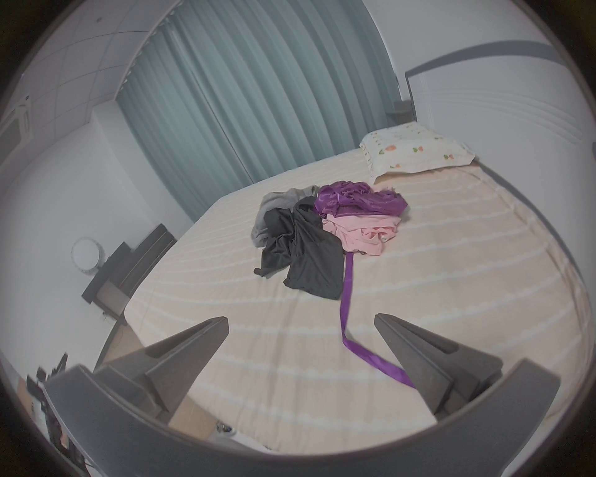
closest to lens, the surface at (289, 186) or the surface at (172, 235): surface at (289, 186)
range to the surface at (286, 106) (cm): 119
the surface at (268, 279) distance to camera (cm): 44
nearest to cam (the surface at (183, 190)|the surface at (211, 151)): surface at (211, 151)
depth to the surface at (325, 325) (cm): 28
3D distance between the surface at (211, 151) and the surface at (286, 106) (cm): 103
